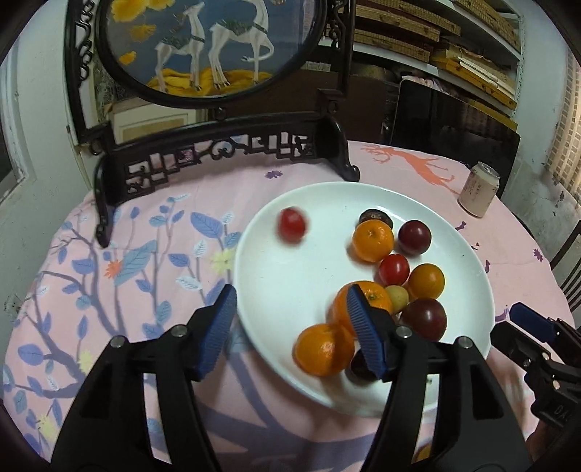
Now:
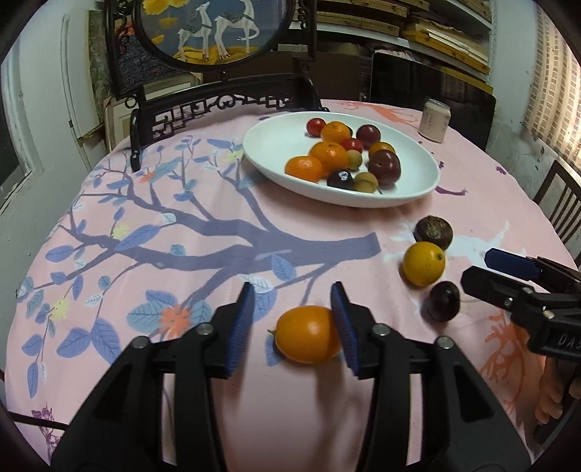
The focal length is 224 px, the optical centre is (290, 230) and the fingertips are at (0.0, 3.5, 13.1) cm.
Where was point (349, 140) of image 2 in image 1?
[393, 257]
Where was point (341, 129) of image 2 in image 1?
[383, 237]
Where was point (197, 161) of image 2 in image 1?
[174, 261]
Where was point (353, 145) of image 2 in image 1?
[398, 272]
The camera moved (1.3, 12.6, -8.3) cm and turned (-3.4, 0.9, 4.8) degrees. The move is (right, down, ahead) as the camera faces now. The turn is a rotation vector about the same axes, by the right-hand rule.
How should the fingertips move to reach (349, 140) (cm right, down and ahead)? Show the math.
Same point in image 1: (393, 257)
Lens distortion: too large to triangulate
Depth ≈ 26.9 cm
Right of the camera ≈ 7.8 cm
Down from the camera ≈ -11.8 cm
Offset = (right, down, depth) - fingertips = (7.8, -11.8, 26.9) - (0.0, 3.5, 13.1) = (7.8, -15.3, 13.8) cm
Between the fingers? no
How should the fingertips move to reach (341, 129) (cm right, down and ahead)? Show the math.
Same point in image 1: (383, 237)
Lens distortion: too large to triangulate
Depth ≈ 27.8 cm
Right of the camera ≈ 7.0 cm
Down from the camera ≈ -13.8 cm
Offset = (right, down, depth) - fingertips = (7.0, -13.8, 27.8) - (0.0, 3.5, 13.1) = (7.0, -17.3, 14.7) cm
Between the fingers? no
